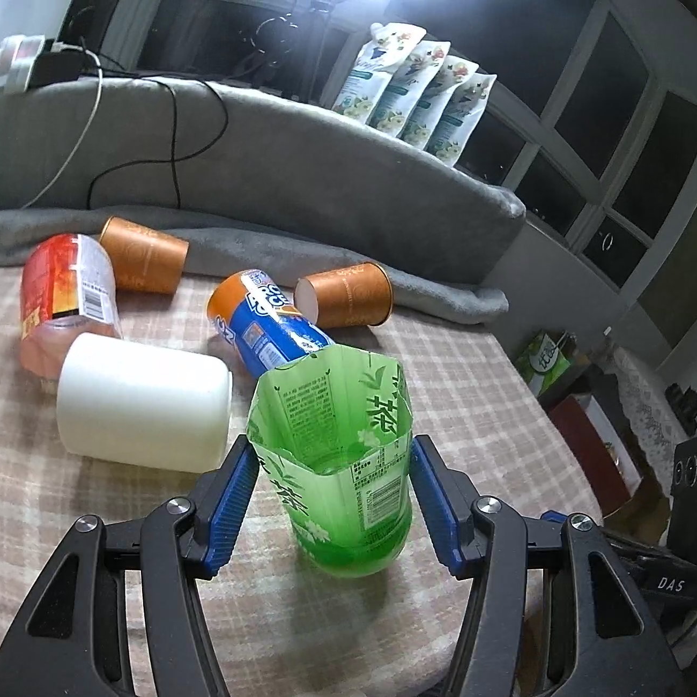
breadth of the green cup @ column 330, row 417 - 4.8 centimetres
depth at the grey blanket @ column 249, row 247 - 32.1 centimetres
